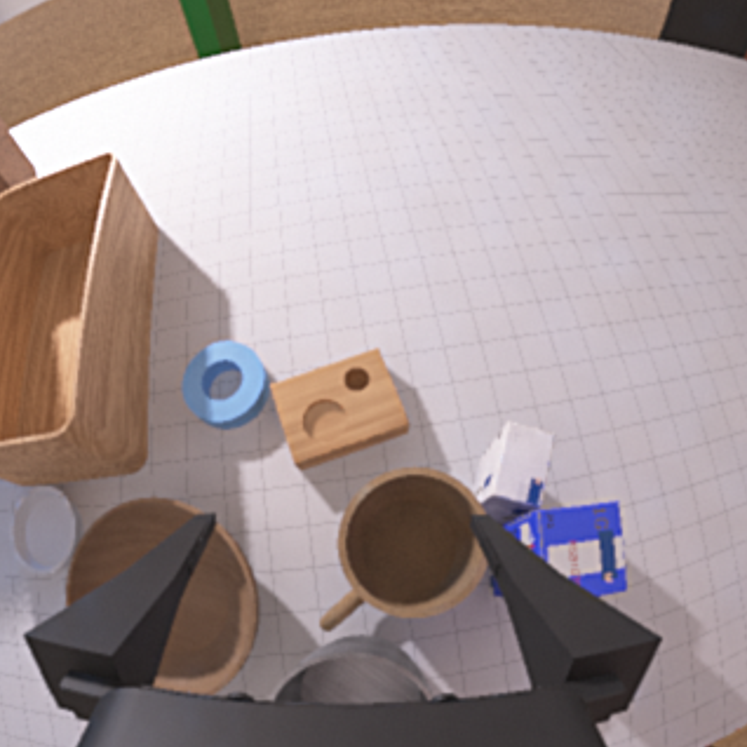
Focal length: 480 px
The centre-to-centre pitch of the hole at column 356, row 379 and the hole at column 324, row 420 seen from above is 36 millimeters.
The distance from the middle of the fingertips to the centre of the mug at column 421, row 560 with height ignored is 28 millimeters.
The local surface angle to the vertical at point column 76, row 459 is 0 deg.
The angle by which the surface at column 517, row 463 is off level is 0 deg.
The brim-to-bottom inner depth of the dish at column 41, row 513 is 13 millimeters.
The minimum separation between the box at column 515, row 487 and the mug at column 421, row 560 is 4 millimeters.
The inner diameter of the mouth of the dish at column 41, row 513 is 64 millimeters.
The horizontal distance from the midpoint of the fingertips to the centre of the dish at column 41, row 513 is 248 millimeters.
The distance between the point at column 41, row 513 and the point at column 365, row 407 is 275 millimeters.
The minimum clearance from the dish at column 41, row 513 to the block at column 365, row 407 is 175 millimeters.
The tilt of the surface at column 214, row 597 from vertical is 89 deg.
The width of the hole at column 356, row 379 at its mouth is 18 millimeters.
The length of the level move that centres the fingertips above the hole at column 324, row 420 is 86 millimeters.
